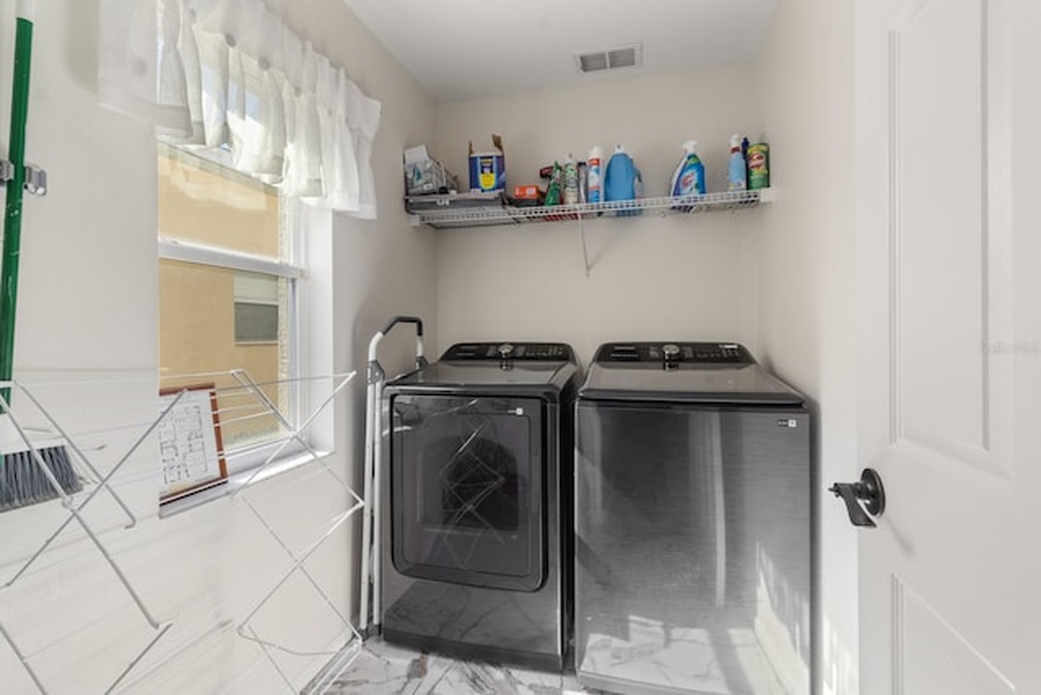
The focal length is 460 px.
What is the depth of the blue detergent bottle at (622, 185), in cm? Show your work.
Edge pixels: (620, 145), (620, 216)
Actual span ~ 33.7 cm
Span in pixels = 216 - 145 = 71 px
Depth = focal length * actual span / span in pixels = 460 * 33.7 / 71 = 218.3 cm
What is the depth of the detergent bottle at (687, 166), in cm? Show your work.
Edge pixels: (688, 141), (688, 196)
Actual span ~ 25.7 cm
Span in pixels = 196 - 141 = 55 px
Depth = focal length * actual span / span in pixels = 460 * 25.7 / 55 = 214.9 cm
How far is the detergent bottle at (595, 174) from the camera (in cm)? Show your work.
Edge pixels: (594, 146), (595, 203)
Actual span ~ 27.2 cm
Span in pixels = sqrt((595 - 594)**2 + (203 - 146)**2) = 57 px
Depth = focal length * actual span / span in pixels = 460 * 27.2 / 57 = 219.5 cm
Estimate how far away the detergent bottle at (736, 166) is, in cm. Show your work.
Edge pixels: (737, 134), (737, 191)
Actual span ~ 25.3 cm
Span in pixels = 191 - 134 = 57 px
Depth = focal length * actual span / span in pixels = 460 * 25.3 / 57 = 204.2 cm
